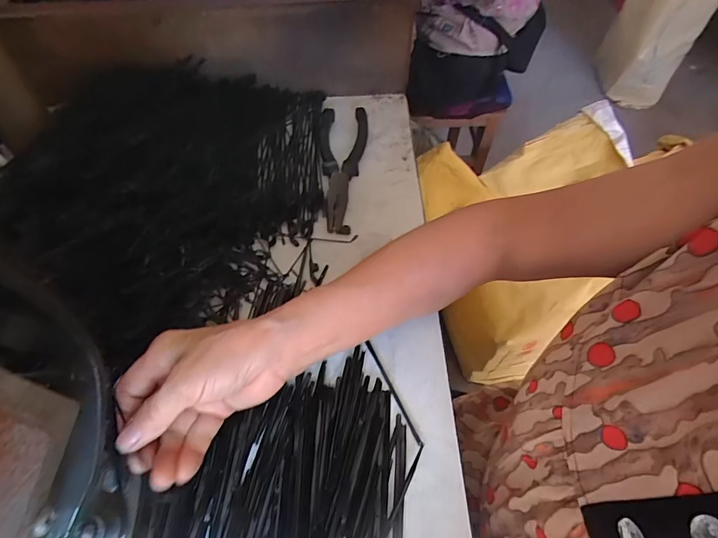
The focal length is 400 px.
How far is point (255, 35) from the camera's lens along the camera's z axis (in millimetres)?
487

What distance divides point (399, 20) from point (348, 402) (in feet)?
1.436

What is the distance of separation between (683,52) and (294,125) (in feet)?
6.128

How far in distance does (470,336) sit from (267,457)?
666 millimetres

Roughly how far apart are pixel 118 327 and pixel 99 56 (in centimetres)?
36.4

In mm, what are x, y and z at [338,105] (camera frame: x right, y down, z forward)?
(-26, -211, 525)

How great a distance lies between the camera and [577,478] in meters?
0.219

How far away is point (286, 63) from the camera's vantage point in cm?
50.8

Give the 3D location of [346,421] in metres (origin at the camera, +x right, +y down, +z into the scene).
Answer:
(-0.010, 0.118, 0.311)

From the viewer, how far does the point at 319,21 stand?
0.475 m

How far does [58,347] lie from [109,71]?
424 mm

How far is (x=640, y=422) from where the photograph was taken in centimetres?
19.5

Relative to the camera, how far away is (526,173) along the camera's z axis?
96.0 centimetres

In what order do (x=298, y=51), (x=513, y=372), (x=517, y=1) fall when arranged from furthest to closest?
(x=513, y=372), (x=517, y=1), (x=298, y=51)

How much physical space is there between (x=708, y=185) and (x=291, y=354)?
246 mm

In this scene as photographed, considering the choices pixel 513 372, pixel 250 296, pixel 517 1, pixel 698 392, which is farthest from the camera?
pixel 513 372

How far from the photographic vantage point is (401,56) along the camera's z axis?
522 millimetres

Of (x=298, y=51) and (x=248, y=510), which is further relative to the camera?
(x=298, y=51)

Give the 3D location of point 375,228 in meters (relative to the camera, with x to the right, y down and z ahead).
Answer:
(0.017, -0.042, 0.420)

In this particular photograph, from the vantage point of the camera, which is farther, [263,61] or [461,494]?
[263,61]

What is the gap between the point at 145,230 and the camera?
0.349 meters

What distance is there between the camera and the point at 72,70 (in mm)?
487

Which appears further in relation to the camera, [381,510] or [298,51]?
[298,51]
